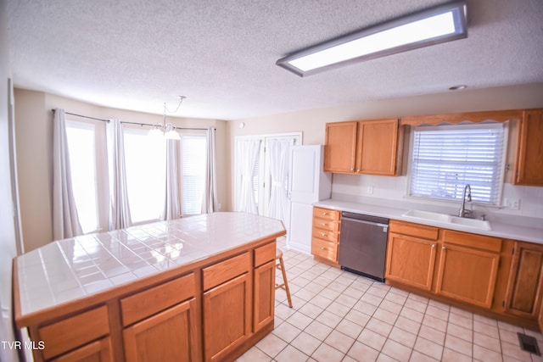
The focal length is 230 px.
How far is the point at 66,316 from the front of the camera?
3.35ft

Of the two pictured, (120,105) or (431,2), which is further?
(120,105)

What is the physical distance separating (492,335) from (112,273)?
3206mm

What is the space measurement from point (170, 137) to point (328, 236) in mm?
2536

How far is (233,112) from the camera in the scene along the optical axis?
440 cm

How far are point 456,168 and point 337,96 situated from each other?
5.73 feet

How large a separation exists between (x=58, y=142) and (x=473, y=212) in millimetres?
5551

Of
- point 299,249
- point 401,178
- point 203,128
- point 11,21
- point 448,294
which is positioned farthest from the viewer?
point 203,128

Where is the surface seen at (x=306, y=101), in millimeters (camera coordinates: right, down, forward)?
(525, -1189, 3418)

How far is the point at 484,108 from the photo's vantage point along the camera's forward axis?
8.64 ft

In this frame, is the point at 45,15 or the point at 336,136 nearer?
the point at 45,15

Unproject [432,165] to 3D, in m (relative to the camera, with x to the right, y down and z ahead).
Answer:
(2.11, -0.20, 3.01)

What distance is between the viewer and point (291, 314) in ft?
7.81

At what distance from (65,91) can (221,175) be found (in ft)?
10.4

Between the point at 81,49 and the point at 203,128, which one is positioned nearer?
the point at 81,49

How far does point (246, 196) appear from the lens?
5.22m

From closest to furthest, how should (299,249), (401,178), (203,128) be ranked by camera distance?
(401,178)
(299,249)
(203,128)

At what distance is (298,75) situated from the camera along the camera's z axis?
221cm

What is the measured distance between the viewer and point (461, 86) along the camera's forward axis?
2.54 meters

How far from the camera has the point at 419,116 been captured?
279 cm

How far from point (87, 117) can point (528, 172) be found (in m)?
5.87

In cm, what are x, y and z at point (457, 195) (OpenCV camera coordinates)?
(232, 18, 285)

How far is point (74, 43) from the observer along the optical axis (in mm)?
1736
